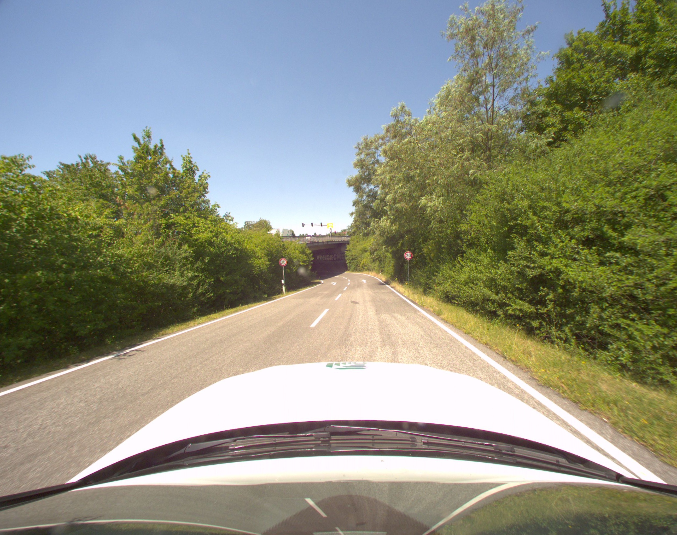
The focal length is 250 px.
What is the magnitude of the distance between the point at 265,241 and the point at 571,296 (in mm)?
19682

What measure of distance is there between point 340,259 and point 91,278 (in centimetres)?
5471

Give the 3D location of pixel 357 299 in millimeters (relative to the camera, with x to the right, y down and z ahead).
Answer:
(691, 1628, 12567)

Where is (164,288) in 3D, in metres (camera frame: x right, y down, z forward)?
(-6.23, 0.78, 8.83)

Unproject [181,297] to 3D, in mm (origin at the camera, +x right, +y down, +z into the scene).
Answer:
(-6548, 1257, 10260)

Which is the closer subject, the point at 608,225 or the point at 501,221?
the point at 608,225

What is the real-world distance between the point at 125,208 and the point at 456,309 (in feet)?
44.0

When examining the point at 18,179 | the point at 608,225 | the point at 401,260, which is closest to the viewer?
the point at 608,225

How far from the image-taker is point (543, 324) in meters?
5.39

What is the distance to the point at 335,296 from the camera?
14691 millimetres

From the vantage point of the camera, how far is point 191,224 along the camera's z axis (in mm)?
10915

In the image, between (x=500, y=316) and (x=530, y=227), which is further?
(x=500, y=316)

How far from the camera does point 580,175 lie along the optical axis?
4531 mm

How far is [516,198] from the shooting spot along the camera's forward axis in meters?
5.50

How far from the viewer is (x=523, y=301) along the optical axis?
556 centimetres

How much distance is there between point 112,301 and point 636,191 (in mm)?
11398

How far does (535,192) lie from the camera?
4.72 metres

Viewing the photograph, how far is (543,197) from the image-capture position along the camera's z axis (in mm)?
4870

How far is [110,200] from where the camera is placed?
10415mm

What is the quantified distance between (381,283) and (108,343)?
1925cm

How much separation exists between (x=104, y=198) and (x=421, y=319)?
12.9 m

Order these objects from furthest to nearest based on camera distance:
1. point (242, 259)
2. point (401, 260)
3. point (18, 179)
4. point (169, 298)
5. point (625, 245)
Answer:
point (401, 260)
point (242, 259)
point (169, 298)
point (18, 179)
point (625, 245)

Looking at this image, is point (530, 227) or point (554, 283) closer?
point (554, 283)
